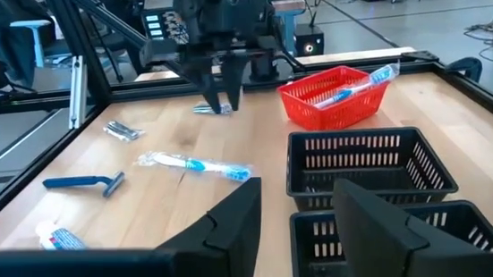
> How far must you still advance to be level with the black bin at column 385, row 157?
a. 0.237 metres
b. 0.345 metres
a
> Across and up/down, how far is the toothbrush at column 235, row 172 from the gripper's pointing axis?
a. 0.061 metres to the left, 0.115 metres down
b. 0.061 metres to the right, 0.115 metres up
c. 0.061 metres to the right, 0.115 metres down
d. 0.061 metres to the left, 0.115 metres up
a
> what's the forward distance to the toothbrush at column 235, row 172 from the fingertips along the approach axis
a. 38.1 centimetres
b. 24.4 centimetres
b
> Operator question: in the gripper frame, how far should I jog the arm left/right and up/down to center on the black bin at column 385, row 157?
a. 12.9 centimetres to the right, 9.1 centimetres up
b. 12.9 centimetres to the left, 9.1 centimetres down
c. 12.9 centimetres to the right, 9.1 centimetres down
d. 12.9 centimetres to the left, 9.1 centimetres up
c
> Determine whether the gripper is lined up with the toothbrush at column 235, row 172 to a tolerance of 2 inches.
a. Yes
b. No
b
